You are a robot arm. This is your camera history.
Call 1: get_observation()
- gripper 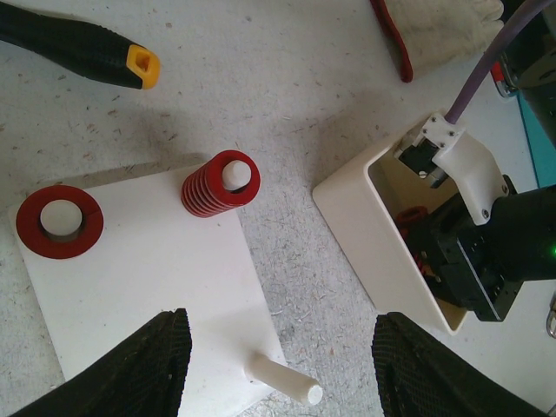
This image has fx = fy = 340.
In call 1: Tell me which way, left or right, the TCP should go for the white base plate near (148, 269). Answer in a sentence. To center on the white base plate near (148, 269), the arm must translate left.
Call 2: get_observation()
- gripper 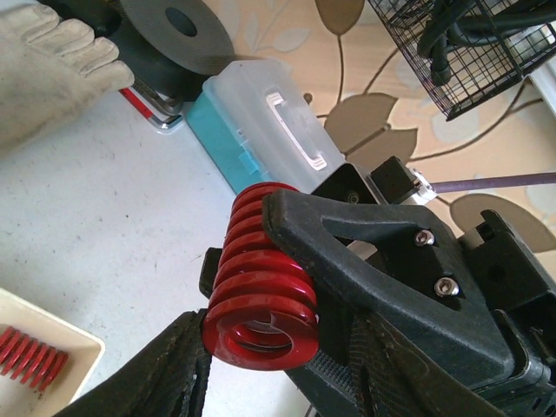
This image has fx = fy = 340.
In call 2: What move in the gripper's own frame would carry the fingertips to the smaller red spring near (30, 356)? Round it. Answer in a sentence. In gripper coordinates, the offset from the fingertips to the smaller red spring near (30, 356) is 20 cm left, 14 cm down and 11 cm forward.
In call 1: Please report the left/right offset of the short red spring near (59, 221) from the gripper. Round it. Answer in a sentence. The lateral shift required before the jaws line up with the short red spring near (59, 221) is 9 cm left.
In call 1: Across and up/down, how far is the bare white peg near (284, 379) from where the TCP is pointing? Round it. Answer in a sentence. The lateral and vertical move bringing the gripper in line with the bare white peg near (284, 379) is 0 cm left and 9 cm down.
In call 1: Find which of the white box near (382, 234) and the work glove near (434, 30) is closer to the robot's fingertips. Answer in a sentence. Considering the white box near (382, 234) and the work glove near (434, 30), the one nearest the gripper tips turns out to be the white box.
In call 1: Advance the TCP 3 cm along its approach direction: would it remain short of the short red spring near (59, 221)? Yes
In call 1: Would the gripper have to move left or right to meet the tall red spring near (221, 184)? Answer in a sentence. To reach the tall red spring near (221, 184), the hand has to go left.
